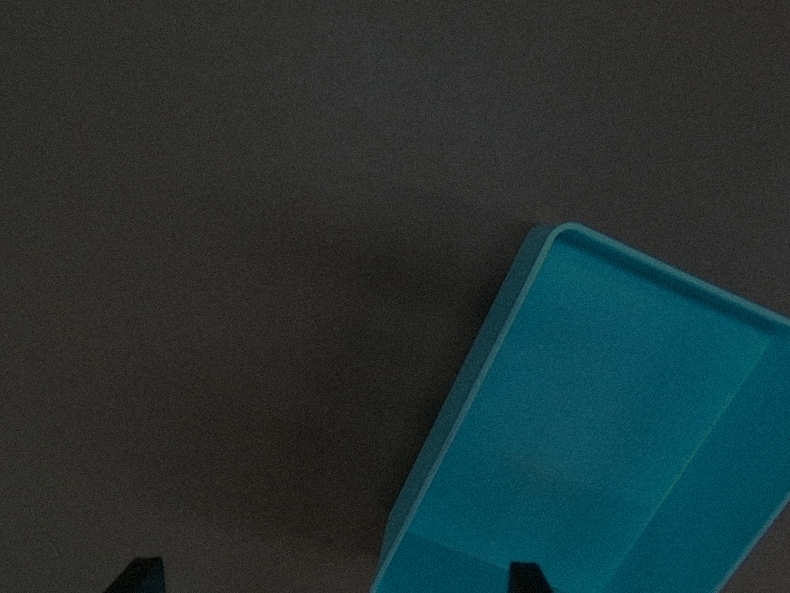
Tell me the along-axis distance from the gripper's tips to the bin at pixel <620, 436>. Roughly 0.336 m
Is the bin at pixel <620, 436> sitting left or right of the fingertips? Right
